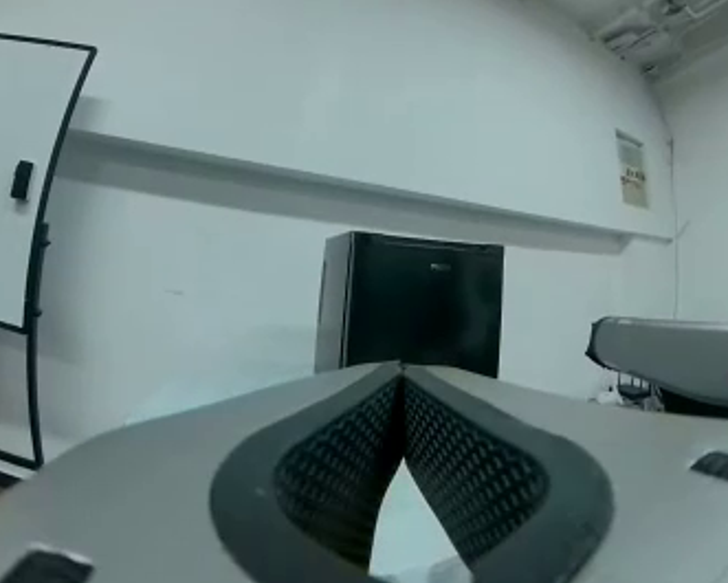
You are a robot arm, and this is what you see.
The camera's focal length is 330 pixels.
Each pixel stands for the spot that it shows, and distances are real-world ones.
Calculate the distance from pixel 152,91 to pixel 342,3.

88.3 centimeters

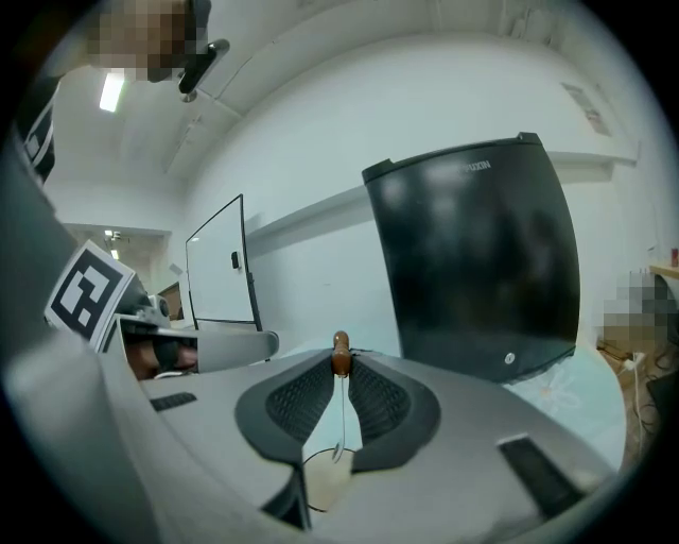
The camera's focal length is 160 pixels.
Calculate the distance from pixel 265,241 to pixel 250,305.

57.3 centimeters

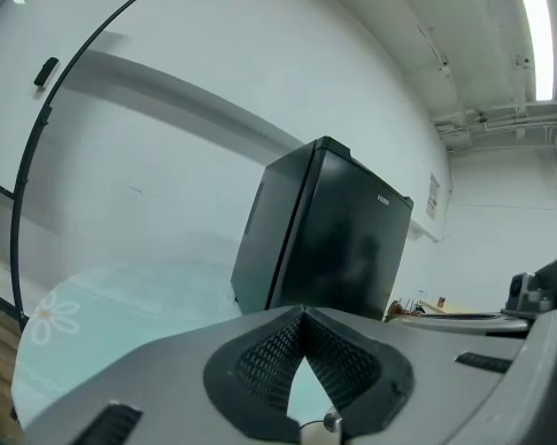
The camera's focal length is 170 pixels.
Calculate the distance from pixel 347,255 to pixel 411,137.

181.1 centimeters

